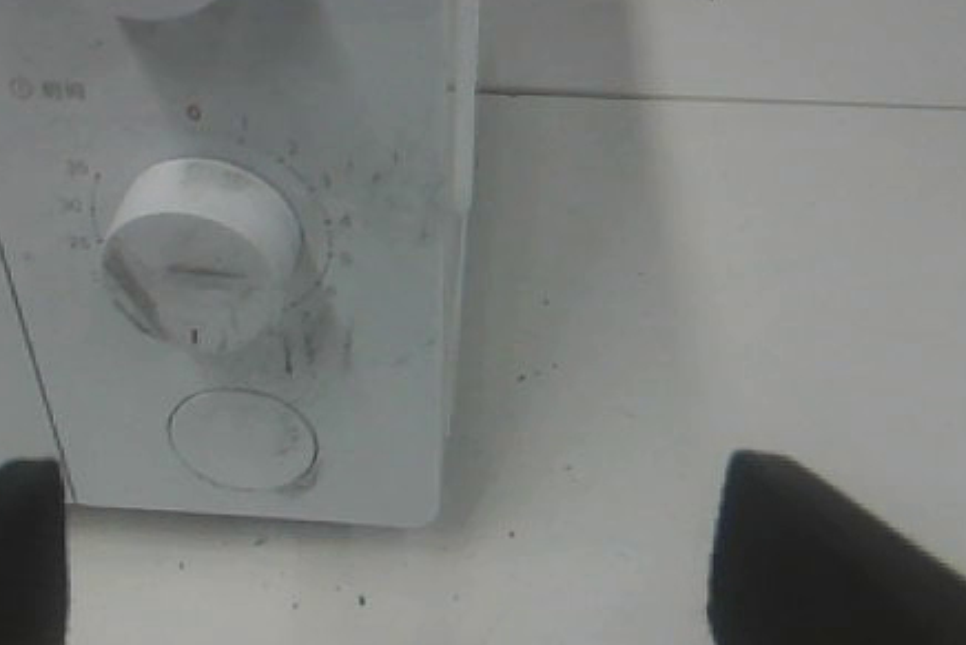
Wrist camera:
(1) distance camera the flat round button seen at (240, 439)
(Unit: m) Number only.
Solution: 0.264
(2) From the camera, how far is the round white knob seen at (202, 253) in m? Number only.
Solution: 0.208
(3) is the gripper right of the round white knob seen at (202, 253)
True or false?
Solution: True.
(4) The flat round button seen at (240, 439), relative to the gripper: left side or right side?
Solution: left
